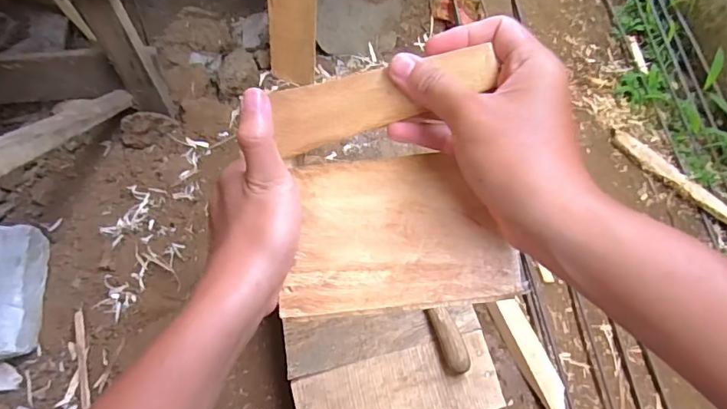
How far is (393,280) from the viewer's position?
318 millimetres

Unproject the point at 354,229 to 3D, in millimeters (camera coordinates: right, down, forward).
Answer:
(-6, 17, 325)

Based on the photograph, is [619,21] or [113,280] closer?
[113,280]

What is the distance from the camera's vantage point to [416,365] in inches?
22.99

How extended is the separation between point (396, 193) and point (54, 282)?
74.6cm

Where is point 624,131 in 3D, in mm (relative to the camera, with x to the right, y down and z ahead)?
(546, -153, 1020)

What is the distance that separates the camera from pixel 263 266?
0.286 m

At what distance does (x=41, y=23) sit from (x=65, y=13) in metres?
0.051

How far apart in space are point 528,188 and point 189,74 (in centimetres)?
88.2

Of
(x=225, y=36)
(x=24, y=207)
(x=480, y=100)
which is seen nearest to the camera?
(x=480, y=100)

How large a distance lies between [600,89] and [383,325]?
33.26 inches

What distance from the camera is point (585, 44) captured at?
120.0 cm

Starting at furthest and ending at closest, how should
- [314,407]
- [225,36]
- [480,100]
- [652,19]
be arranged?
[652,19] → [225,36] → [314,407] → [480,100]

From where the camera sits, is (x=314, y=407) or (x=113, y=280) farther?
(x=113, y=280)

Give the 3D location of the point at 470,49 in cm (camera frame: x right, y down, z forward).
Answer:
(6.3, -9.1, 28.4)

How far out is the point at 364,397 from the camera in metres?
0.574

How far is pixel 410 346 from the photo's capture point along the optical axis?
597mm

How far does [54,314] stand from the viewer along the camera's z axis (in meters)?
0.808

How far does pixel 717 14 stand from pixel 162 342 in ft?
4.107

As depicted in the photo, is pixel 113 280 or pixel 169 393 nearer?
pixel 169 393

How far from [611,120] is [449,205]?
895mm

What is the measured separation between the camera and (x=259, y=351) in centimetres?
71.2

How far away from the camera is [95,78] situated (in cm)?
92.3
